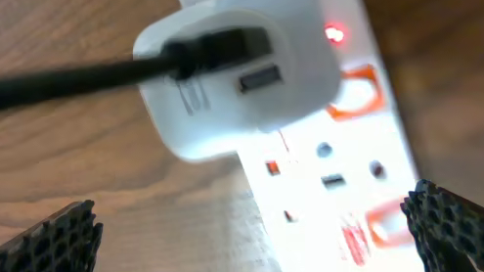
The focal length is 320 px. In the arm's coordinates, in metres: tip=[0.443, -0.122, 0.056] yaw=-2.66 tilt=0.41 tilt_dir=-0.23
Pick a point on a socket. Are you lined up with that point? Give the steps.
Socket: pixel (321, 168)
Spot straight below the gripper: (270, 170)
Gap right in the picture: about 0.021 m
Gap up in the picture: about 0.003 m
Picture right, in the arm's axes = (cos(yaw), sin(yaw)) = (cos(-2.66), sin(-2.66)) = (-0.886, -0.463)
Picture up, in the arm's axes = (-sin(yaw), cos(yaw)) = (0.463, -0.886)
Move = gap right * picture right + gap up * picture up = 0.021 * (-0.886, -0.463) + 0.003 * (0.463, -0.886) = (-0.017, -0.012) m
New position = tip + move = (0.443, -0.122) + (-0.017, -0.012) = (0.426, -0.134) m
Length of the move = sqrt((-0.017)^2 + (-0.012)^2) = 0.021 m
Lined up (within 0.02 m)? 0.021 >= 0.02, so no
